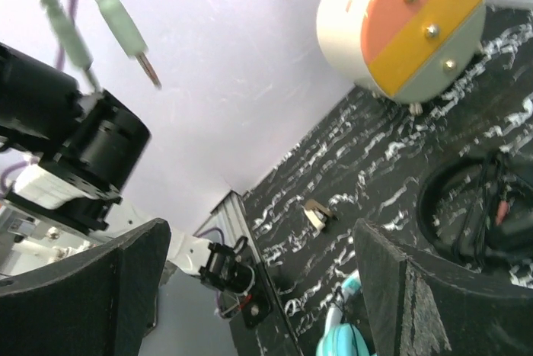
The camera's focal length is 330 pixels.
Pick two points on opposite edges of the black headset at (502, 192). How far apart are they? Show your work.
Actual span ≈ 15.0 cm
Edges: (494, 150), (517, 262)
Span in pixels = √((517 - 494)² + (262 - 150)²) = 114 px
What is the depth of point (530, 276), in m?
0.39
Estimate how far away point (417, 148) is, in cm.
60.3
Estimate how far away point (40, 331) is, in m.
0.07
